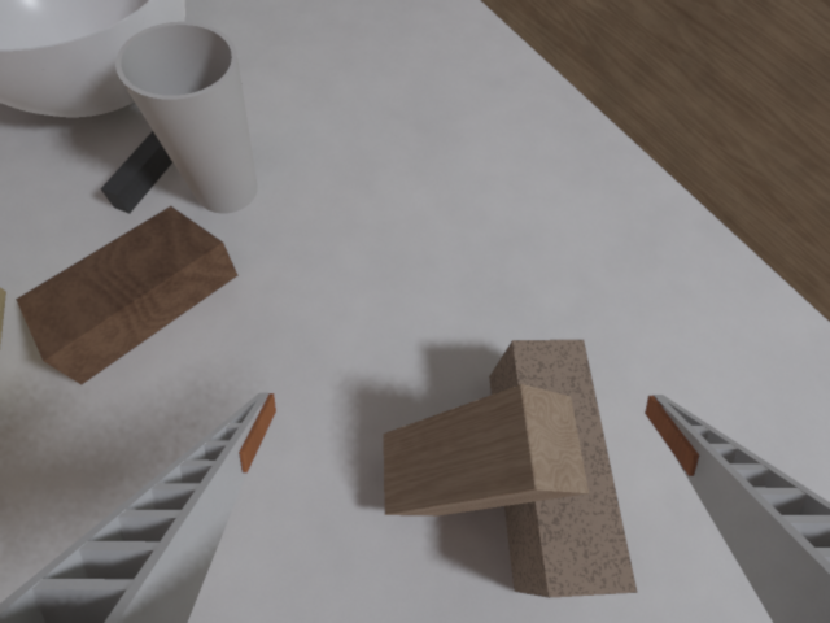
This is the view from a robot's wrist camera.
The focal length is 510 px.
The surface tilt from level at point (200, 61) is 85°.
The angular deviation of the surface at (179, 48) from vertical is 5°.
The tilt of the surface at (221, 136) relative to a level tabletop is 85°.
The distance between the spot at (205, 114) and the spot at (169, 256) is 4 inches.
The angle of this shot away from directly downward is 27°.
